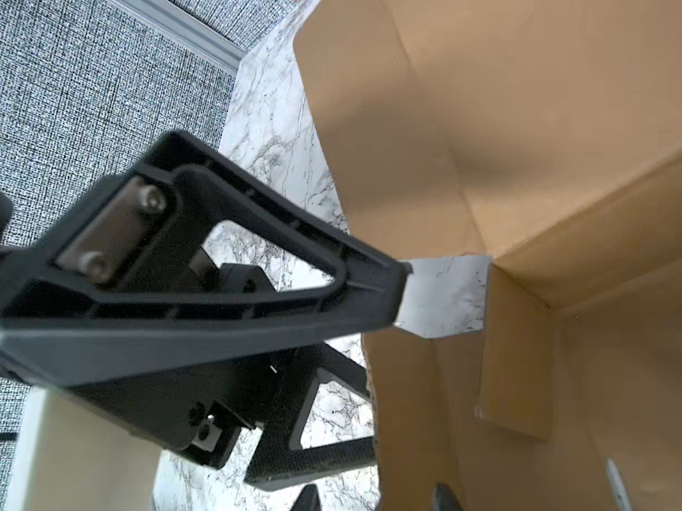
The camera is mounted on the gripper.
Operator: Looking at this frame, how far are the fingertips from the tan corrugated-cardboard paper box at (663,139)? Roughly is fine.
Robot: 4 in
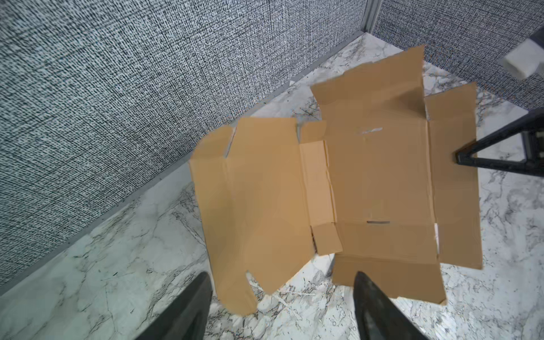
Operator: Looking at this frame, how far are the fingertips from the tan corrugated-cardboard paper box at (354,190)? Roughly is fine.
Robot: 9 in
